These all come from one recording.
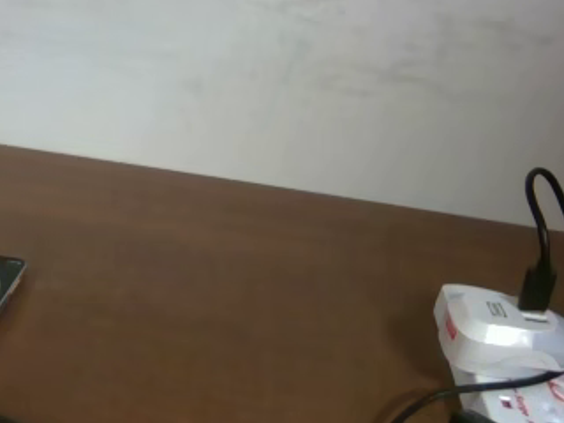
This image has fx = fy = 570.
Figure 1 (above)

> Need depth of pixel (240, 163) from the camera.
625 mm
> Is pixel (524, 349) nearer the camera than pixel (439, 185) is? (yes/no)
yes
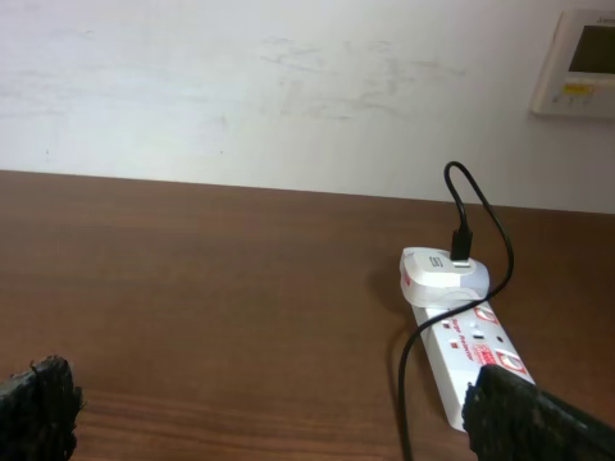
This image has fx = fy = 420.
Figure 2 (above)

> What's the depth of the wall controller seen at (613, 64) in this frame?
541 mm
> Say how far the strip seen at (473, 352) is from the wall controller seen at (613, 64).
449 mm
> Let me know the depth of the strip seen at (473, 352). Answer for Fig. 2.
322 mm
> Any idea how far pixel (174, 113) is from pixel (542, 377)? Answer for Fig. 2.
520 mm
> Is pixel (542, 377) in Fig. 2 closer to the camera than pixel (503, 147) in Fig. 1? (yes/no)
yes
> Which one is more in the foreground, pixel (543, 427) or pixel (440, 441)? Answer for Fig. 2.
pixel (543, 427)
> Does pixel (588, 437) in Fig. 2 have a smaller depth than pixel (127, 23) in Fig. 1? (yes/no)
yes
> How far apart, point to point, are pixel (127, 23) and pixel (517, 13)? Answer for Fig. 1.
360 mm
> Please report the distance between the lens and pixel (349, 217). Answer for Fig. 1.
599 mm
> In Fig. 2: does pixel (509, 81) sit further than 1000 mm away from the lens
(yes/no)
no
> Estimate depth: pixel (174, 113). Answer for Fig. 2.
571 mm
